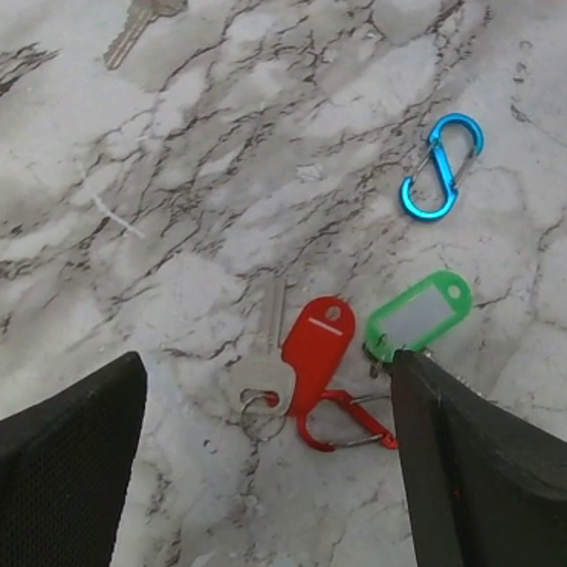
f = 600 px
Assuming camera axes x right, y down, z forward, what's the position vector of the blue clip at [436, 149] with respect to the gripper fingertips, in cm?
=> (6.5, -7.8, 10.1)
